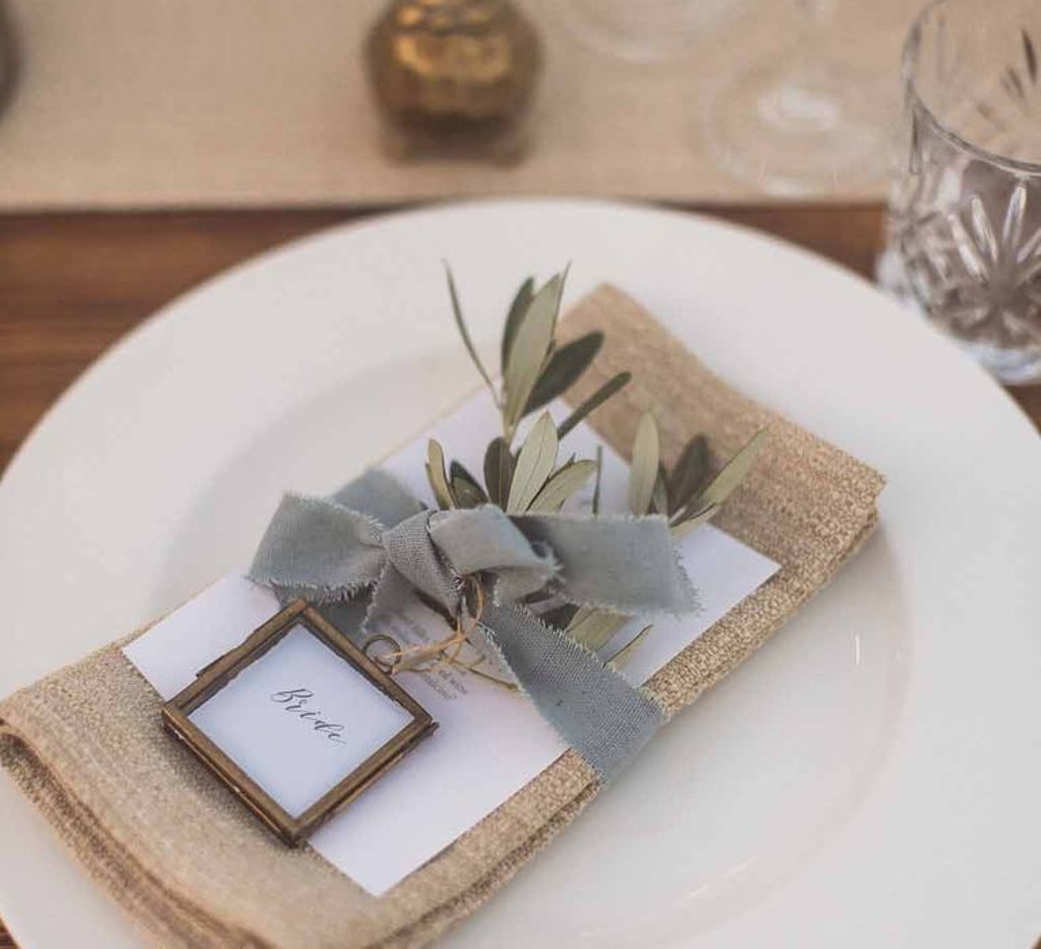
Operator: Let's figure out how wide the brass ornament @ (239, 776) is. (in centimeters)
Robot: ~5.7 centimeters
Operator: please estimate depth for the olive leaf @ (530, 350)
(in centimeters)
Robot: ~61.9 centimeters
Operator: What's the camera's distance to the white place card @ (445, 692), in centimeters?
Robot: ~58.7 centimeters
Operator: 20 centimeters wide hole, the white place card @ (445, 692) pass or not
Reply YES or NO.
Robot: YES
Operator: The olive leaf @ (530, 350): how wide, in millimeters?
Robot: ~10 millimeters
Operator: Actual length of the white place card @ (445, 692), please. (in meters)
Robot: ~0.145 meters
